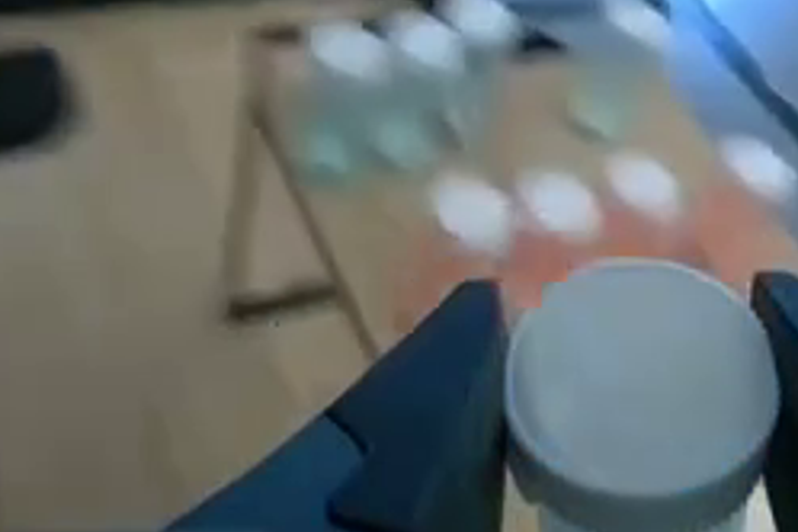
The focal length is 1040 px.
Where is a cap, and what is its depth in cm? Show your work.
Position in the image: (562, 206)
Edge pixels: (528, 173), (594, 238)
Span in the image = √((594 - 528)² + (238 - 173)²) = 93 px
True span ≈ 3.1 cm
Distance = focal length × true span / span in the image = 1040 × 3.1 / 93 = 34.7 cm
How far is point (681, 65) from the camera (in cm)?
232.9
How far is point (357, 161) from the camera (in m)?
0.412
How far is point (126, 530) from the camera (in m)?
0.428
